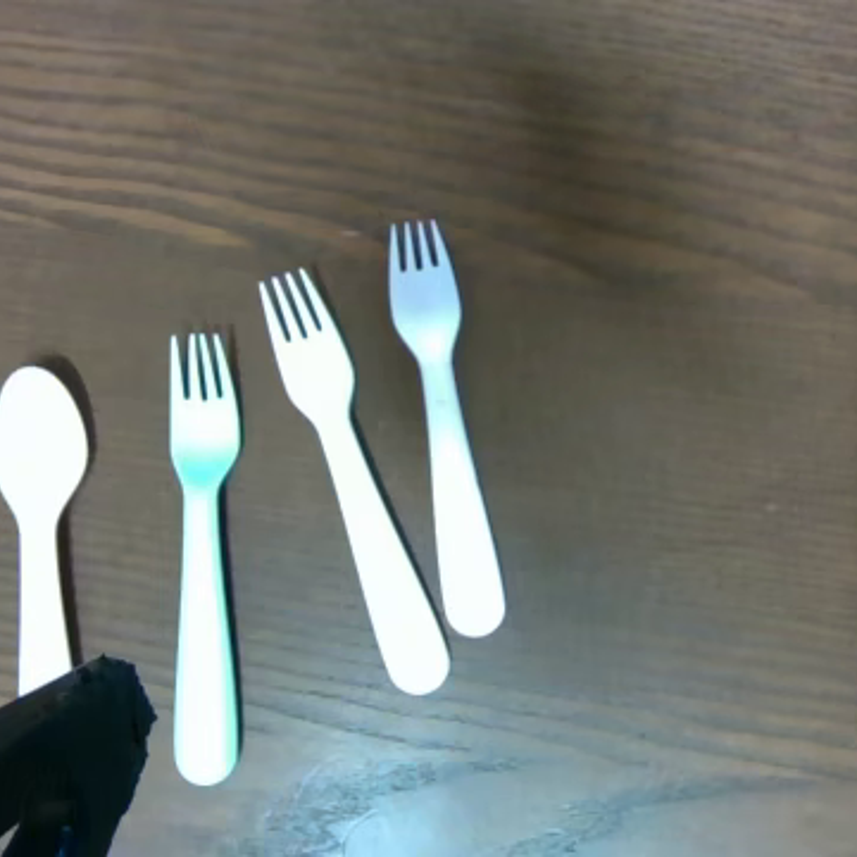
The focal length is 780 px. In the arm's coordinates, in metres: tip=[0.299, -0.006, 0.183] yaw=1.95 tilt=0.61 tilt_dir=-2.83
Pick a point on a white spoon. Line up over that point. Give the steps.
White spoon: pixel (41, 427)
Going straight down, the gripper lands at: (471, 598)
Error right in the picture ≈ -0.159 m
Error up in the picture ≈ 0.061 m
Picture right, in the arm's axes = (cos(yaw), sin(yaw)) = (cos(1.95), sin(1.95)) = (-0.370, 0.929)
Picture up, in the arm's axes = (-sin(yaw), cos(yaw)) = (-0.929, -0.370)
Move = error right × picture right + error up × picture up = -0.159 × (-0.370, 0.929) + 0.061 × (-0.929, -0.370) = (0.002, -0.170) m
New position = tip + move = (0.299, -0.006) + (0.002, -0.170) = (0.301, -0.176) m
Length of the move = √(0.002² + (-0.170)²) = 0.170 m
Already lined up (within 0.02 m)? 0.170 ≥ 0.02, so no
